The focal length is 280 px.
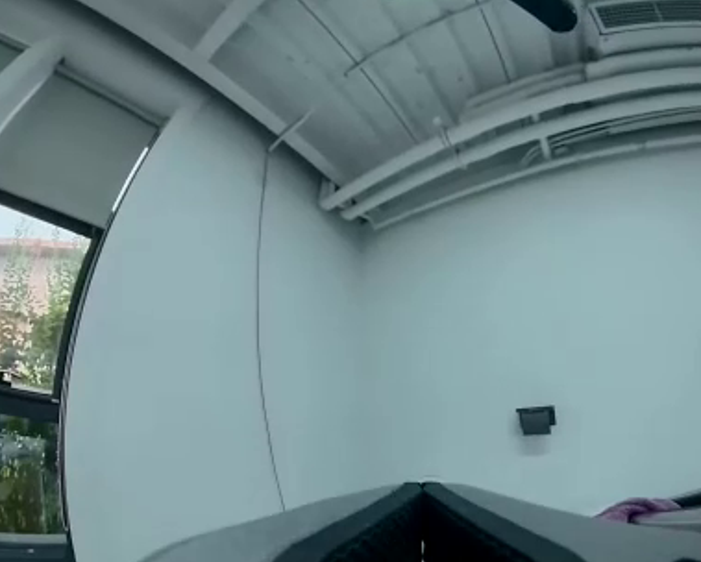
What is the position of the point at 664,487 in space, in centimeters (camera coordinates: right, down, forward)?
(131.1, 82.1, 49.3)

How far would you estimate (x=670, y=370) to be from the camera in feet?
2.266

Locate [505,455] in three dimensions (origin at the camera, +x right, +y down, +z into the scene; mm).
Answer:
(746, 852, 1053)

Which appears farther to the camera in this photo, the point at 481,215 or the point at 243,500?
the point at 481,215

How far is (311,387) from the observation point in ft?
5.072

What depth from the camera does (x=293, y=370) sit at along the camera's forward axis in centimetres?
150.0

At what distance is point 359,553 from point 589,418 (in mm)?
1449

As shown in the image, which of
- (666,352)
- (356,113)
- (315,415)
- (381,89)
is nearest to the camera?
(666,352)

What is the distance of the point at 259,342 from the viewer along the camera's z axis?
4.632 feet

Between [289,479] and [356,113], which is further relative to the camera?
[356,113]

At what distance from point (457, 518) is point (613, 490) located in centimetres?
148.6

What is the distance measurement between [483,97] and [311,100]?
1.055 metres

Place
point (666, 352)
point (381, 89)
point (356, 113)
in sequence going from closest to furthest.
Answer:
point (666, 352), point (381, 89), point (356, 113)

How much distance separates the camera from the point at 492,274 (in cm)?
150.6

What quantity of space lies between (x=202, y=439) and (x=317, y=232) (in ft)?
4.760

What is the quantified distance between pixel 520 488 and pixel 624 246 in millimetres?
1387

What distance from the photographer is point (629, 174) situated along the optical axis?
1139 millimetres

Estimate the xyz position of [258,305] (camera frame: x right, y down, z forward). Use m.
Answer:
(-0.482, 0.119, 1.481)

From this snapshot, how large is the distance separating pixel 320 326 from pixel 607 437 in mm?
1696

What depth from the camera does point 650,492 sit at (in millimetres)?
528

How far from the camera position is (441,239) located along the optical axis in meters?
1.869

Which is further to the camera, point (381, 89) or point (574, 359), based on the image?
point (381, 89)

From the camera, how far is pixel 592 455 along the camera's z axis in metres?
0.783
